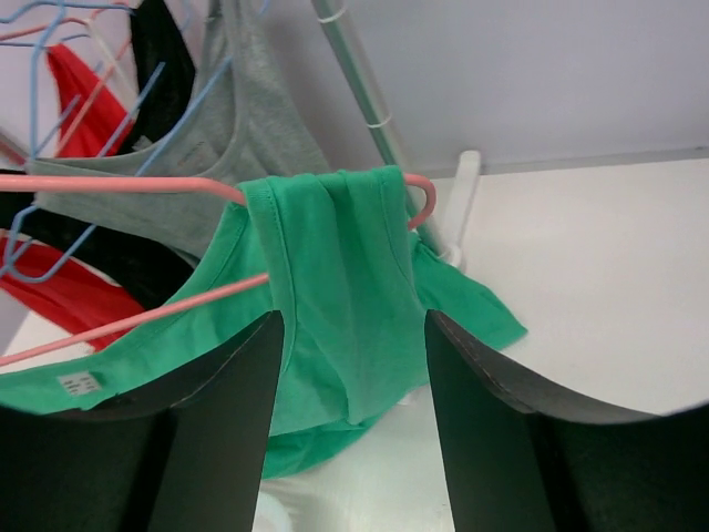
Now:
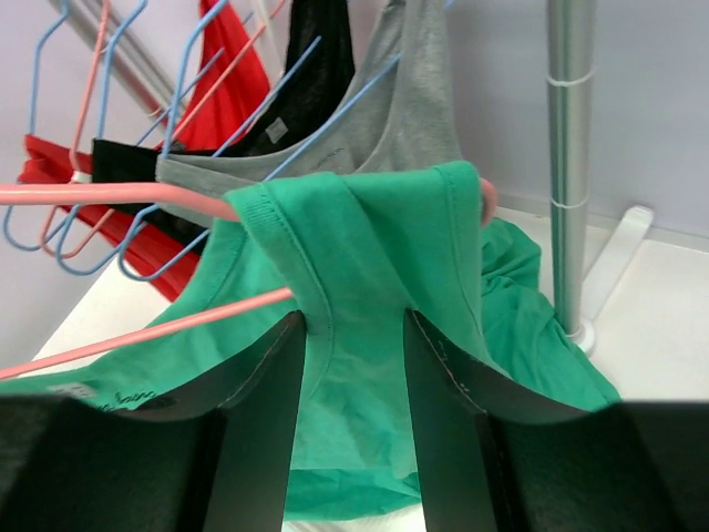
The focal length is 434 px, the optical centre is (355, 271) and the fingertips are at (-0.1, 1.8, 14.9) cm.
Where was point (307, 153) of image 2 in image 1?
[171, 149]
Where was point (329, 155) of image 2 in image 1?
[193, 149]
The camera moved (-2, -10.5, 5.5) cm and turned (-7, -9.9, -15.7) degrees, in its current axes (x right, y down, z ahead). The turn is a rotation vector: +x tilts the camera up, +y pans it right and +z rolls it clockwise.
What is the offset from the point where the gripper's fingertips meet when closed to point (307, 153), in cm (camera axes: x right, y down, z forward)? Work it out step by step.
Same point in image 1: (171, 149)
Lens distortion: small
Without the rotation = (171, 149) rotated by (7, 9.9, 15.7) degrees = (293, 62)
Shift in y = 62 − 153 = -91 px
Pixels from centre = 62 − 271 = -209 px
Depth = (focal length × move down − pixels from centre × move ahead) / shift = (434 × (-10.5) − (-209) × 5.5) / (-91) = (-4557 − (-1149.5)) / (-91) = -3407.5 / (-91) = 37.4 cm
Right of the camera = (x − centre x) × depth / focal length = (307 − 355) × 37.4 / 434 = -4.1 cm
Down from the camera = (y − centre y) × depth / focal length = (153 − 271) × 37.4 / 434 = -10.2 cm
Offset = (right, down, depth) − fingertips = (-4.1, -10.2, 37.4) − (-0.1, 1.8, 14.9) = (-4.0, -12.0, 22.5) cm
Between the fingers? no
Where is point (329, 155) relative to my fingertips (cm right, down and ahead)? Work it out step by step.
Same point in image 1: (193, 149)
Lens distortion: small
Without the rotation = (193, 149) rotated by (7, 9.9, 15.7) degrees = (313, 66)
Shift in y = 66 − 155 = -89 px
Pixels from centre = 66 − 271 = -205 px
Depth = (focal length × move down − pixels from centre × move ahead) / shift = (434 × (-10.5) − (-205) × 5.5) / (-89) = (-4557 − (-1127.5)) / (-89) = -3429.5 / (-89) = 38.5 cm
Right of the camera = (x − centre x) × depth / focal length = (329 − 355) × 38.5 / 434 = -2.3 cm
Down from the camera = (y − centre y) × depth / focal length = (155 − 271) × 38.5 / 434 = -10.3 cm
Offset = (right, down, depth) − fingertips = (-2.3, -10.3, 38.5) − (-0.1, 1.8, 14.9) = (-2.2, -12.1, 23.6) cm
Between the fingers? no
